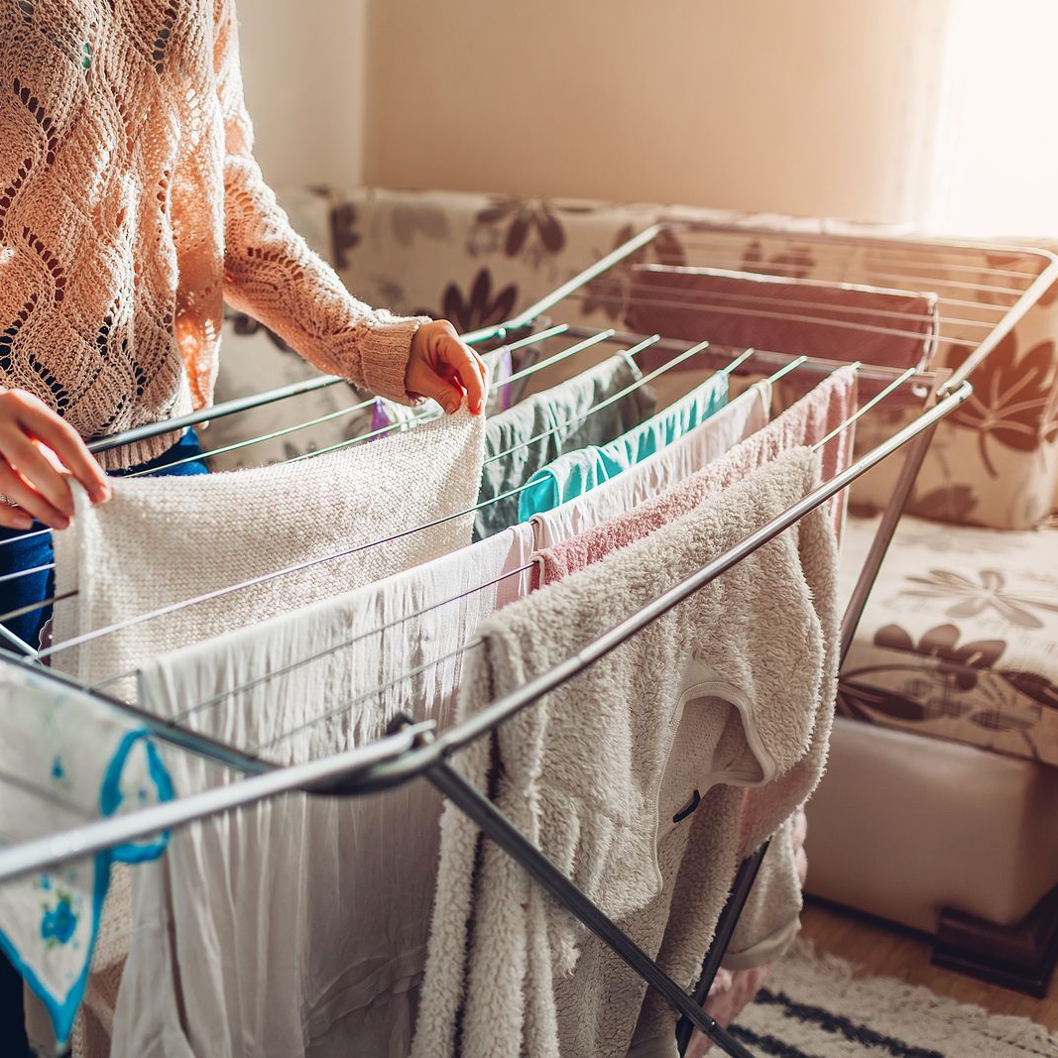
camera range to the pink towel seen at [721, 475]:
2.00 m
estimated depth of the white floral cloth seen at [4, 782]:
1.45 m
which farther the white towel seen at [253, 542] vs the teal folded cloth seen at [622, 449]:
the teal folded cloth
